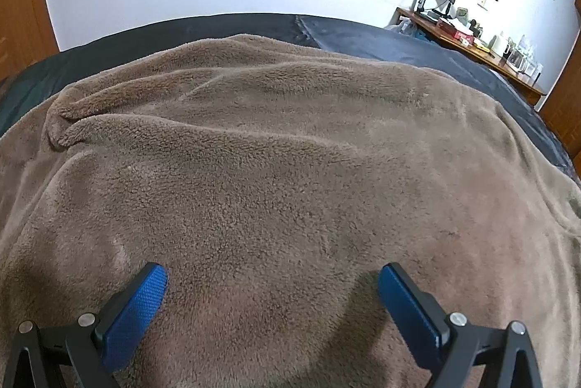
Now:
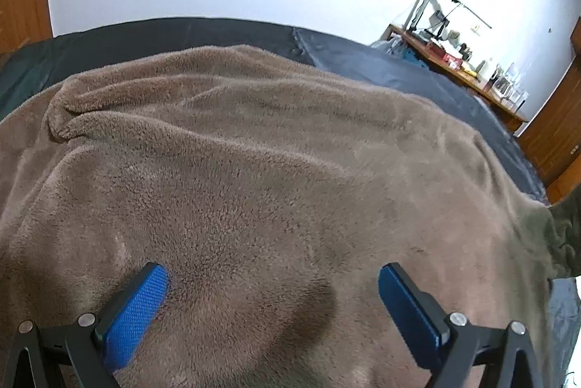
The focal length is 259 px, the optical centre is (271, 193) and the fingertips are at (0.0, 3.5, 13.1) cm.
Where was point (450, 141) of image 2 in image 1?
[471, 112]
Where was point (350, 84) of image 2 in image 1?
[357, 61]
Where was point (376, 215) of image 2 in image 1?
[398, 197]
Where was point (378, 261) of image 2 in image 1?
[403, 248]
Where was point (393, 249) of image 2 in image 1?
[420, 234]
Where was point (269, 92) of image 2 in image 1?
[270, 76]
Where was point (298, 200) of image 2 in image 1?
[308, 186]
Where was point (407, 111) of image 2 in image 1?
[422, 84]
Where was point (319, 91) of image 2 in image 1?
[325, 70]
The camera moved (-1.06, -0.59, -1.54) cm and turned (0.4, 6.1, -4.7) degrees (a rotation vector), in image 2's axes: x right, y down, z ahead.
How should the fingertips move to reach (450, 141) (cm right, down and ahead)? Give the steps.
Same point in image 1: (471, 112)
Lens distortion: too large to triangulate
Depth ≈ 22.9 cm
Right of the camera ≈ 19.6 cm
Down from the camera ≈ -5.8 cm
From the fingertips = (right, down, depth) - fingertips = (19.6, -5.8, 22.9) - (0.0, 3.5, 13.1) = (19.6, -9.3, 9.8) cm
Between the fingers? no
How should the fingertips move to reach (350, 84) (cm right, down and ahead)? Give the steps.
Same point in image 1: (357, 61)
Lens distortion: too large to triangulate
Depth ≈ 21.8 cm
Right of the camera ≈ 7.4 cm
Down from the camera ≈ -10.1 cm
From the fingertips = (right, down, depth) - fingertips = (7.4, -10.1, 21.8) - (0.0, 3.5, 13.1) = (7.4, -13.6, 8.7) cm
Between the fingers? no
